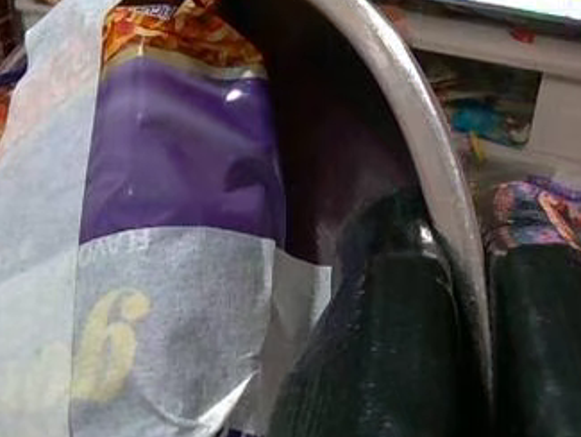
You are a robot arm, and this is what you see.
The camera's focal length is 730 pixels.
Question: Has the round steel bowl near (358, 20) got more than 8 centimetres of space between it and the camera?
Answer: Yep.

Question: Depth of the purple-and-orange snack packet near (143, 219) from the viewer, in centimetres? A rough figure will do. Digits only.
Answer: 11

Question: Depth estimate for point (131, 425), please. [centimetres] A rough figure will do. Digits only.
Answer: 10

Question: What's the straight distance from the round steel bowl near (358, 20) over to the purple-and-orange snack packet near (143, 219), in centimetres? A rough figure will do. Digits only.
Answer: 4

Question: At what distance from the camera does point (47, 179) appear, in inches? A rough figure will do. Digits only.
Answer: 5

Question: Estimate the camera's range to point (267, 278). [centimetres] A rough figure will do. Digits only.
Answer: 11

